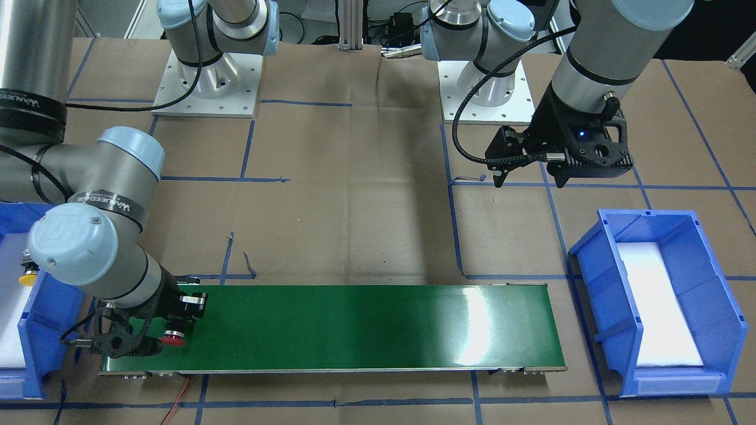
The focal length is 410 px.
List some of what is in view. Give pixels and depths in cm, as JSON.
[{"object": "aluminium frame post", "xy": [351, 12], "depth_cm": 108.9}, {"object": "red black conveyor wire", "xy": [188, 378], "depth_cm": 73.3}]
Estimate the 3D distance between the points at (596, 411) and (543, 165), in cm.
56.0
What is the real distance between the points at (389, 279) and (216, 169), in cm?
49.1
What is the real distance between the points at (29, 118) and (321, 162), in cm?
58.1
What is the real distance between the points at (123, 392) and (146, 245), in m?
0.292
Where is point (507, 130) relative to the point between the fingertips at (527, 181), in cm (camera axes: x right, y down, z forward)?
-5.8, -5.6, -9.0
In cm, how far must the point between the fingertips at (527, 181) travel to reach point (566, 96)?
18.3
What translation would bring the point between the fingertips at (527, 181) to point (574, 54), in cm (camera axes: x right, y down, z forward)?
-2.3, -11.1, -19.2
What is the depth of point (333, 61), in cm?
117.0
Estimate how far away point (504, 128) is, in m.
0.516
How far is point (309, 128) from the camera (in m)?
1.042
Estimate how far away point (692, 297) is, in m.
0.802
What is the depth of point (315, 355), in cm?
70.8
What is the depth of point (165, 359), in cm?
69.2
